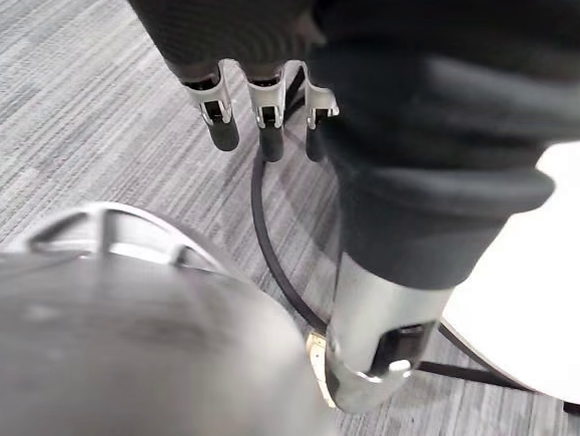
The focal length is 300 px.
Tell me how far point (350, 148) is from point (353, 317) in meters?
0.045

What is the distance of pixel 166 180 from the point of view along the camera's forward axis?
1.883 ft

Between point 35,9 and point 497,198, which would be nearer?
point 497,198

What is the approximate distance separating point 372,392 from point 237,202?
53.8 centimetres

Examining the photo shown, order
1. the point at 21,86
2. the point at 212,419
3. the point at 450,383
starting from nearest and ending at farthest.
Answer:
the point at 212,419 < the point at 21,86 < the point at 450,383

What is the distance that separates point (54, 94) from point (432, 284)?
0.690m

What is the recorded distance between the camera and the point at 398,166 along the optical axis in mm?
57

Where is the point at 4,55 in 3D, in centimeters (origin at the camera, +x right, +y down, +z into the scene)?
(-48.4, -27.5, 54.2)

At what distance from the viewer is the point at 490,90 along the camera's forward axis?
1.87 inches

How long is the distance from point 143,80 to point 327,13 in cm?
66.5

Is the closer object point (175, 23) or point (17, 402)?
point (175, 23)

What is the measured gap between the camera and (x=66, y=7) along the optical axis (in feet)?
1.969

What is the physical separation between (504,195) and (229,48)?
72 millimetres

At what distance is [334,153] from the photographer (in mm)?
67

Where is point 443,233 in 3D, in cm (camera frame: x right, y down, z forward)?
(3.1, 0.3, 6.0)

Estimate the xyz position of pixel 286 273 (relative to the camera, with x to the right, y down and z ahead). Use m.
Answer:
(-0.005, 0.110, 0.605)

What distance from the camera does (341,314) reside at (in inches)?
3.31

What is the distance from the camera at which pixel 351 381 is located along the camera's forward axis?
0.296 ft

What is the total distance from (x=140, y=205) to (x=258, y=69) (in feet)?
1.605

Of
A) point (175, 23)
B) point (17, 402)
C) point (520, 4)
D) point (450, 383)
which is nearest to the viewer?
point (520, 4)

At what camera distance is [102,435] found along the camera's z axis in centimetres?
10.7

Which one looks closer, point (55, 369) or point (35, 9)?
point (55, 369)

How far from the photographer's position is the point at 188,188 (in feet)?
1.913
